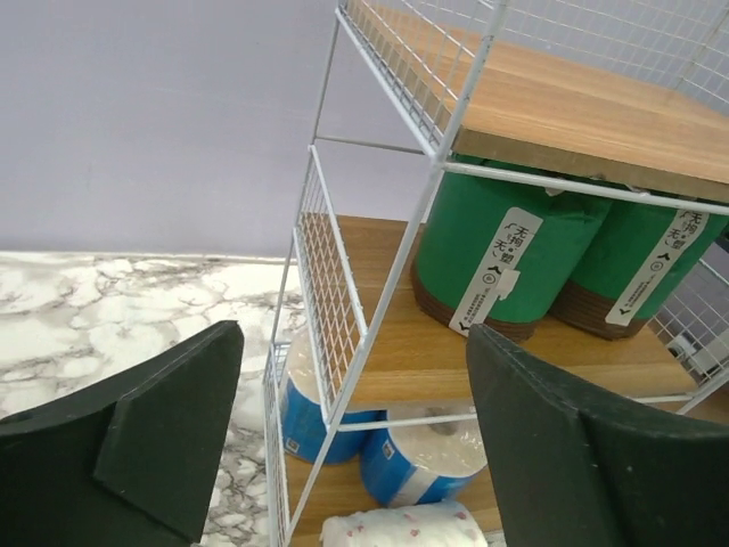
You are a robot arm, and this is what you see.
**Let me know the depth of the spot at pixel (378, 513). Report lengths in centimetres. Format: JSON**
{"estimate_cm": 36.7}

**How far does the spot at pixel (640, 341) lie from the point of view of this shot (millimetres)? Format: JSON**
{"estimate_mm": 365}

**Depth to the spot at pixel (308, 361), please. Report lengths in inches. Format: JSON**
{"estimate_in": 17.0}

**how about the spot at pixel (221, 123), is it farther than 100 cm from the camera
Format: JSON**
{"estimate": false}

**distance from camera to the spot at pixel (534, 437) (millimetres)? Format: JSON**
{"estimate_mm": 89}

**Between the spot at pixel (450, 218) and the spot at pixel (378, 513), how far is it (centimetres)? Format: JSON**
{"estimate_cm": 25.1}

